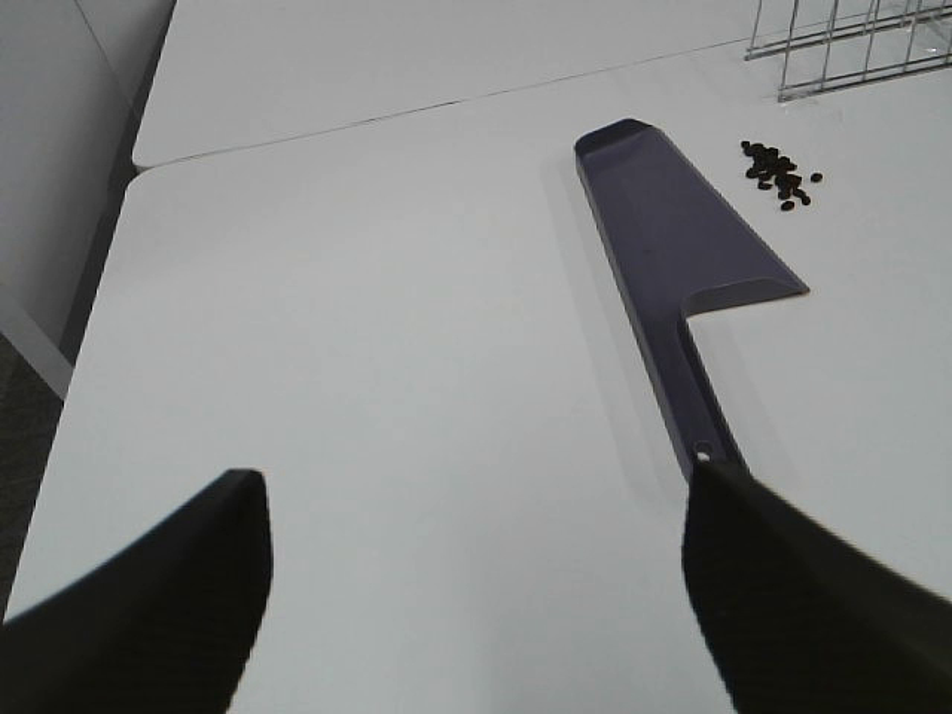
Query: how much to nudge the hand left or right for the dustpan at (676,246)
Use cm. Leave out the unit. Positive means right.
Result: 15.2
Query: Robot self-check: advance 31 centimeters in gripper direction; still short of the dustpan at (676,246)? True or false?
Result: True.
